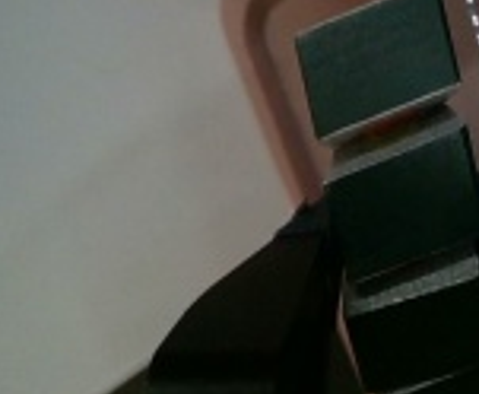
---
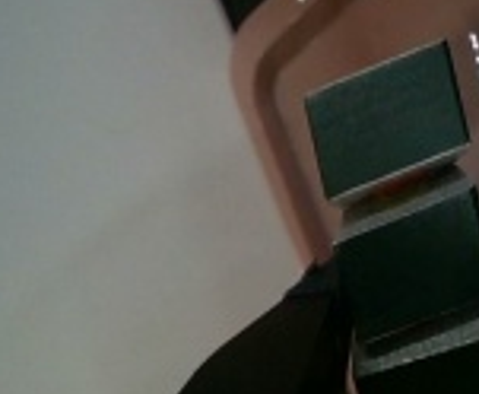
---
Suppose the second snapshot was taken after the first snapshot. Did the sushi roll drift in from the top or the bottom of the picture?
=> The top
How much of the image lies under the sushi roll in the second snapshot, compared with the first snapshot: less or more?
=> Less
